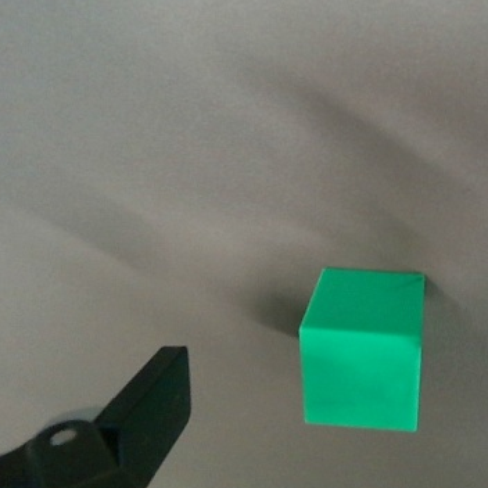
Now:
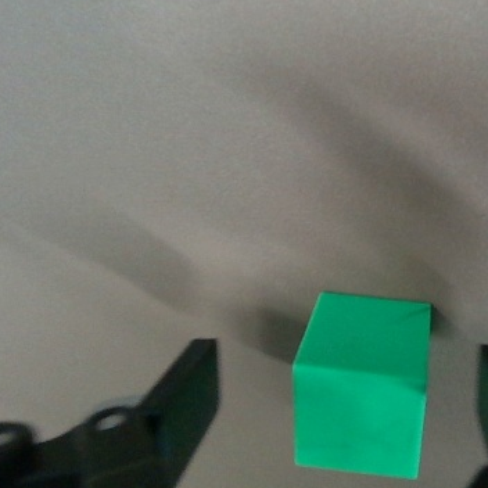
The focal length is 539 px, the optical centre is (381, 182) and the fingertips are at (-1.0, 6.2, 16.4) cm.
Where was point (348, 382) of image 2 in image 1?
[349, 344]
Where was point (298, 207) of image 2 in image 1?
[299, 189]
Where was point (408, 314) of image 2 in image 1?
[404, 283]
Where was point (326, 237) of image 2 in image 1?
[326, 216]
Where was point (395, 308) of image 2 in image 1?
[392, 279]
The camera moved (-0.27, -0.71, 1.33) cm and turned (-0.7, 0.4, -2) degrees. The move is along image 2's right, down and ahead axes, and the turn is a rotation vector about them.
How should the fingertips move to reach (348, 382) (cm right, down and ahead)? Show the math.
In image 1: (349, 344)
Lens distortion: small
With the camera's turn undone = (349, 344) rotated by (0.7, -0.4, 2) degrees = (340, 336)
Parallax in y = 336 - 382 = -46 px
Pixels from centre = 336 - 182 = 154 px
Depth = (focal length × move down - pixels from centre × move ahead) / parallax = (539 × (-0.71) - 154 × 1.33) / (-46) = (-382.69 - 204.82) / (-46) = -587.51 / (-46) = 12.8 cm
Right of the camera = (x - centre x) × depth / focal length = (348 - 381) × 12.8 / 539 = -0.8 cm
Down from the camera = (y - centre y) × depth / focal length = (382 - 182) × 12.8 / 539 = 4.7 cm
From the fingertips = (right, down, depth) - fingertips = (-0.8, 4.7, 12.8) - (-1.0, 6.2, 16.4) = (0.2, -1.5, -3.6) cm
Between the fingers? maybe
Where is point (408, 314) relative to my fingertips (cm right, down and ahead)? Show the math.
In image 1: (404, 283)
Lens distortion: small
With the camera's turn undone = (404, 283) rotated by (0.7, -0.4, 2) degrees = (397, 277)
Parallax in y = 277 - 314 = -37 px
Pixels from centre = 277 - 182 = 95 px
Depth = (focal length × move down - pixels from centre × move ahead) / parallax = (539 × (-0.71) - 95 × 1.33) / (-37) = (-382.69 - 126.35) / (-37) = -509.04 / (-37) = 13.8 cm
Right of the camera = (x - centre x) × depth / focal length = (408 - 381) × 13.8 / 539 = 0.7 cm
Down from the camera = (y - centre y) × depth / focal length = (314 - 182) × 13.8 / 539 = 3.4 cm
From the fingertips = (right, down, depth) - fingertips = (0.7, 3.4, 13.8) - (-1.0, 6.2, 16.4) = (1.7, -2.8, -2.6) cm
Between the fingers? no
